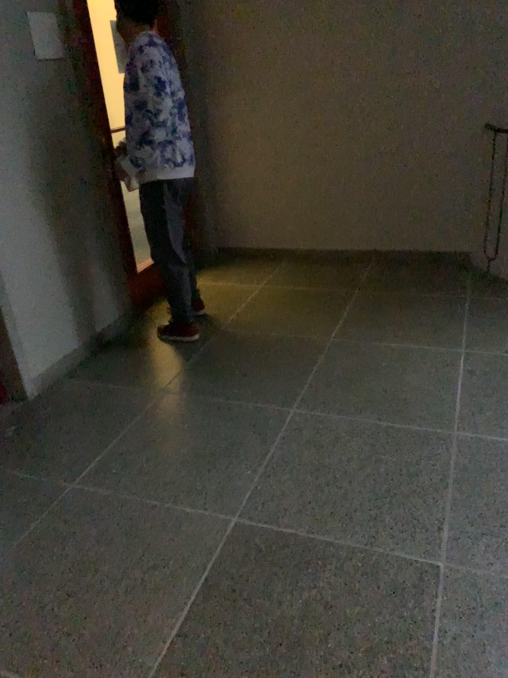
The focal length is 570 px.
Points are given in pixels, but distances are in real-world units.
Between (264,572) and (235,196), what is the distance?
331cm

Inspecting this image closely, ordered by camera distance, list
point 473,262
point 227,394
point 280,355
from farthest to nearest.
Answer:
point 473,262 → point 280,355 → point 227,394

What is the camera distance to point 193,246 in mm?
4023

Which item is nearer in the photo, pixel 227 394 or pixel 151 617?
pixel 151 617

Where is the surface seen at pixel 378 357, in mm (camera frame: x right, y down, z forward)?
(638, 132, 2873)

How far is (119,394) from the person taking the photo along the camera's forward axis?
275 centimetres

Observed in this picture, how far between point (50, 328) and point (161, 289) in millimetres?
1050

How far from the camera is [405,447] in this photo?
2195 mm

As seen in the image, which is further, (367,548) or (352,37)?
(352,37)

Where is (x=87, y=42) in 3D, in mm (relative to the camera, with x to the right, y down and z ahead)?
(-918, -1602, 3135)

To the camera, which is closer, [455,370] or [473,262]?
[455,370]

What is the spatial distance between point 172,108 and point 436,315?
6.05ft

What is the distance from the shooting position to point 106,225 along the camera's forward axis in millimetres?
3318

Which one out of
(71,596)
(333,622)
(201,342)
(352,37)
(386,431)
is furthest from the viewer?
(352,37)

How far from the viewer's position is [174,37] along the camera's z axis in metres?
3.91

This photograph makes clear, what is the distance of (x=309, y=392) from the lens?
8.61ft

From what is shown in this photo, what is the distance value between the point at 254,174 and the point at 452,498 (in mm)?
3073

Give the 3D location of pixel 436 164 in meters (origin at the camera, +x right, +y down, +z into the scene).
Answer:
(1.25, -1.14, 3.85)

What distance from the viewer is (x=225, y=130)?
168 inches

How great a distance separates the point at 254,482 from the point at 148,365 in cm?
115

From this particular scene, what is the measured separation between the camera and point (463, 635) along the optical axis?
4.82ft

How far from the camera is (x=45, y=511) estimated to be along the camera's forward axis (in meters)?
2.03

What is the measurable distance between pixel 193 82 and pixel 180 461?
2993 mm
